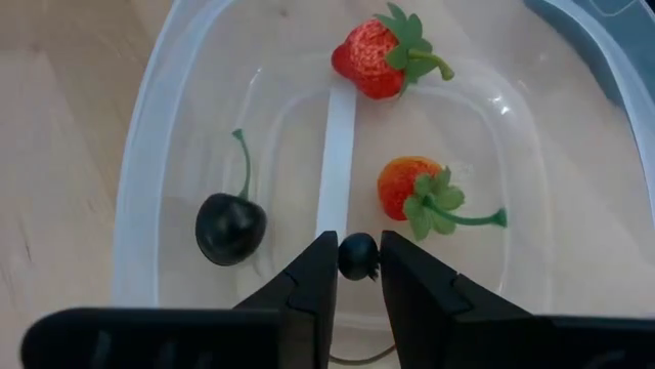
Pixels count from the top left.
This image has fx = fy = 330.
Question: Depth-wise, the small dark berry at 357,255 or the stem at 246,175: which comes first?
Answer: the small dark berry

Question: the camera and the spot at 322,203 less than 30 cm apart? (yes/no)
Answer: yes

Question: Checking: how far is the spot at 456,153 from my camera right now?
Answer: 14.2 cm

